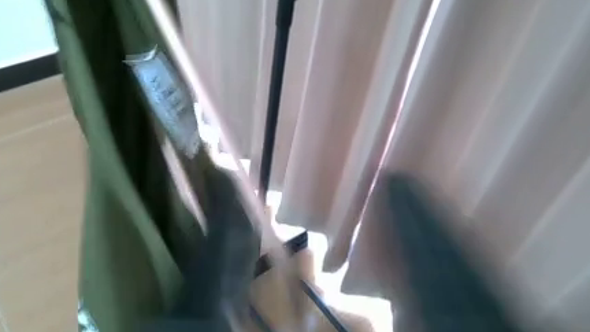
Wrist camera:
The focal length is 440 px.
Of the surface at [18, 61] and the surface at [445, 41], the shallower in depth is the surface at [445, 41].
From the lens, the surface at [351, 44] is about 75.8 cm away.
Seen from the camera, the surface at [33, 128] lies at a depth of 147.8 cm.
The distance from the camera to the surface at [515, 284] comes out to 78.2 cm.
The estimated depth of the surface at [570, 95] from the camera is 56.8 cm.
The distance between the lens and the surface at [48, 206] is 127.6 cm.
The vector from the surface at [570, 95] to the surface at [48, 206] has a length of 129.7 cm.
